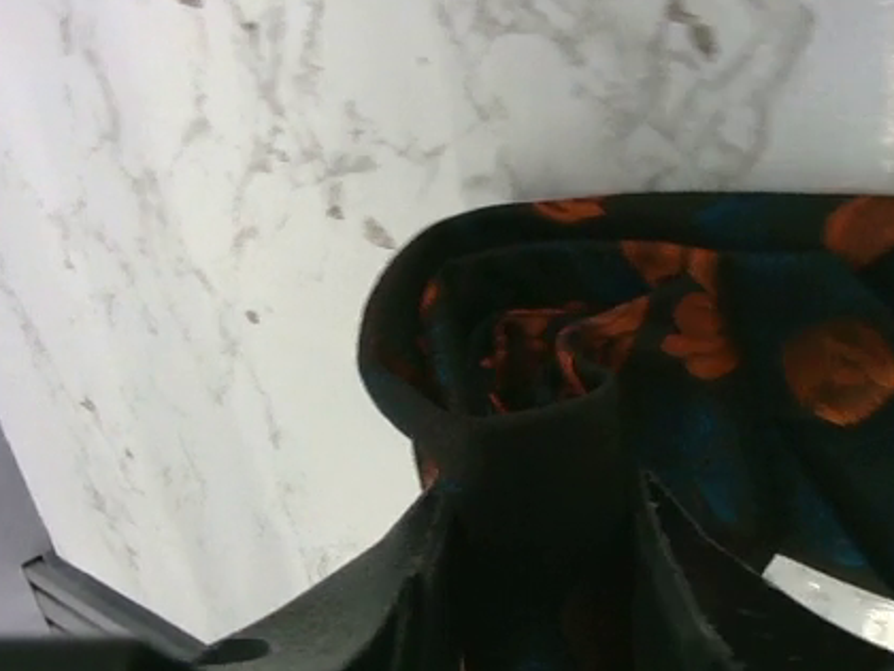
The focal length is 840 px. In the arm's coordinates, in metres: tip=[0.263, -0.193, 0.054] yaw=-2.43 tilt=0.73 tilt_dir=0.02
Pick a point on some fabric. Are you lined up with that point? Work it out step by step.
Fabric: at (841, 380)
Going straight down, the gripper lands at: (669, 401)
Error right in the image ~ 0.039 m
Error up in the image ~ 0.019 m
Image right, in the arm's axes = (cos(yaw), sin(yaw)) = (cos(-2.43), sin(-2.43)) = (-0.757, -0.653)
Image up, in the arm's axes = (-sin(yaw), cos(yaw)) = (0.653, -0.757)
Move = error right * image right + error up * image up = 0.039 * (-0.757, -0.653) + 0.019 * (0.653, -0.757) = (-0.017, -0.040) m
New position = tip + move = (0.263, -0.193) + (-0.017, -0.040) = (0.246, -0.233) m
Length of the move = sqrt((-0.017)**2 + (-0.040)**2) = 0.043 m
Lined up (within 0.02 m)? 0.043 >= 0.02, so no
